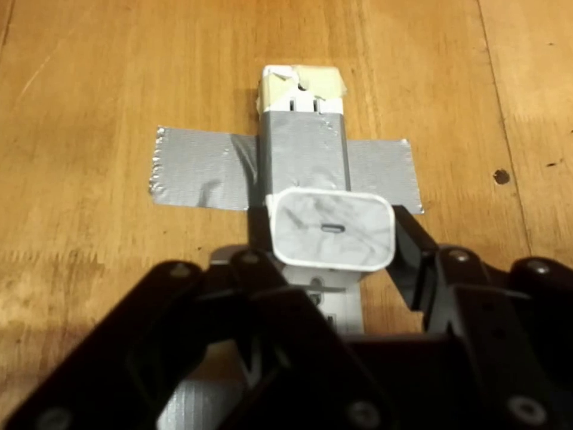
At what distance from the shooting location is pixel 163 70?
27.2 cm

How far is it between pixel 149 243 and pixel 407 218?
13.9 cm

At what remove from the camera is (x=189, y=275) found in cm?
11.3

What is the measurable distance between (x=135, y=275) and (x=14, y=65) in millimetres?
155

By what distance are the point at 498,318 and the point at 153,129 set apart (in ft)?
0.72

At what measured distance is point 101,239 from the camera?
231mm

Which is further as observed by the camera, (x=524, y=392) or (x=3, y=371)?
(x=3, y=371)

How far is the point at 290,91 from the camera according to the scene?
0.803ft

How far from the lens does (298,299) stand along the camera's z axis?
0.10 metres

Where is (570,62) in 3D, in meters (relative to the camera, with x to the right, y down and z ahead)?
(0.196, -0.105, 0.316)

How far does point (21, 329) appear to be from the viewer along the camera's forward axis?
0.21 m

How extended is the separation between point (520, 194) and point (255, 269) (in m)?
0.22

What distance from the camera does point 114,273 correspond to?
22.5 centimetres

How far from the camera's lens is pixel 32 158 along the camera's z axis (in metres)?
0.24

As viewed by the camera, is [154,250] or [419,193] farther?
[419,193]

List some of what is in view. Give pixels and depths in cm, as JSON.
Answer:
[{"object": "adapter", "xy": [304, 106], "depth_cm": 24.3}]

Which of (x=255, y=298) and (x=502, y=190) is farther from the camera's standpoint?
(x=502, y=190)

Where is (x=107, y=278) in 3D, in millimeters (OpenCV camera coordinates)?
(-94, 33, 224)
